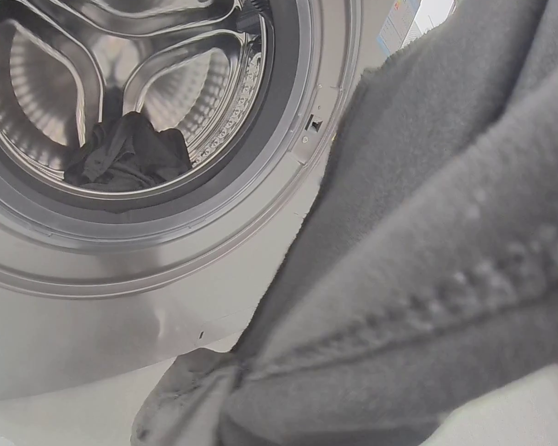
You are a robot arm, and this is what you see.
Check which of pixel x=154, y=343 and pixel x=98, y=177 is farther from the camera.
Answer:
pixel x=154, y=343
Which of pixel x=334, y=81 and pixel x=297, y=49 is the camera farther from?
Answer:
pixel x=334, y=81
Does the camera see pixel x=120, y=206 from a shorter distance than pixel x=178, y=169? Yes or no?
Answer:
yes
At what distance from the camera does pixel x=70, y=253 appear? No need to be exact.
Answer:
18 cm
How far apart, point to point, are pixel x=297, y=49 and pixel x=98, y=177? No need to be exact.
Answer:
28 cm
